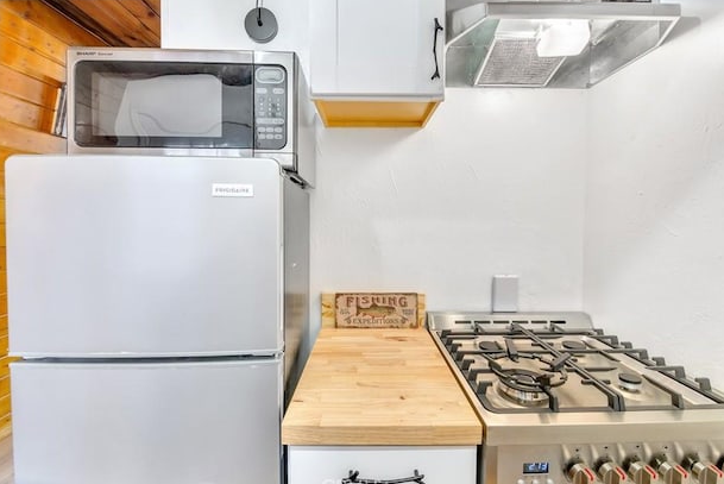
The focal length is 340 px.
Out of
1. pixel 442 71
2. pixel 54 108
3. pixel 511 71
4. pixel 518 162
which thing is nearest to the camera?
pixel 442 71

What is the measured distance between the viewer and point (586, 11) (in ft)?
2.78

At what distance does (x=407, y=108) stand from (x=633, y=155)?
78 cm

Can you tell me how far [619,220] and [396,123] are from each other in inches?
34.7

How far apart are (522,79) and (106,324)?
1.43m

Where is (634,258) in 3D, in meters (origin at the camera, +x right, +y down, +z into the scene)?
(0.92, 0.06, 1.13)

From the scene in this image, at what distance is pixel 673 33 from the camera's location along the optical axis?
97cm

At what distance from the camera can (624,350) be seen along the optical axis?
3.48ft

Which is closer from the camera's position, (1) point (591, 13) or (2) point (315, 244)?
(1) point (591, 13)

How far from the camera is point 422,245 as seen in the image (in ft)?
4.58

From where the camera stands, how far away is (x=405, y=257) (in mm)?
1400

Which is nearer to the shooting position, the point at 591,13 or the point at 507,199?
the point at 591,13

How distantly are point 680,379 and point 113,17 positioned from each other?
3.14 metres

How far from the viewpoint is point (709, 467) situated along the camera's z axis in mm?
671

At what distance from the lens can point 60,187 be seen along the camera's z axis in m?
0.75

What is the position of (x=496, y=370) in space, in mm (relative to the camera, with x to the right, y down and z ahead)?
(354, 338, 891)

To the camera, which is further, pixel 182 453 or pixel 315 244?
pixel 315 244

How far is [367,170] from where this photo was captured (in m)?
1.38

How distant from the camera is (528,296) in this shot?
1.41 meters

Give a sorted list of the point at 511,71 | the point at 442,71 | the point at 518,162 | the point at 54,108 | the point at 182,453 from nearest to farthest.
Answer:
the point at 182,453
the point at 442,71
the point at 511,71
the point at 518,162
the point at 54,108

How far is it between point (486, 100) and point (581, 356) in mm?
994

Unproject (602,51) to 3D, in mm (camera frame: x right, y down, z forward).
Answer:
(739, -584, 1037)

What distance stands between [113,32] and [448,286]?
2735 millimetres
